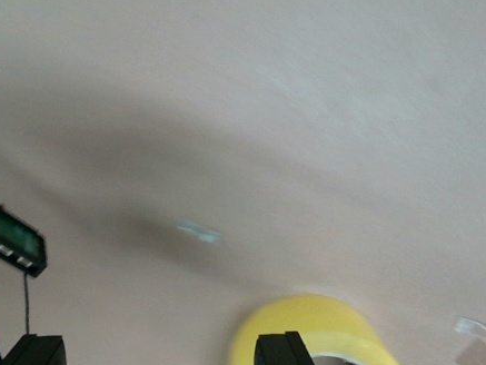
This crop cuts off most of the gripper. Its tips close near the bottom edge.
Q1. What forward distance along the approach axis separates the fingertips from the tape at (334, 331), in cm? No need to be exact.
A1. Around 9cm forward.

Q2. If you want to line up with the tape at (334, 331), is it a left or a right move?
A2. Right, no doubt.

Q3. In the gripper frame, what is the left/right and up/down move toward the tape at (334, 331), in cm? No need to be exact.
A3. Shift 10cm right and 3cm down.

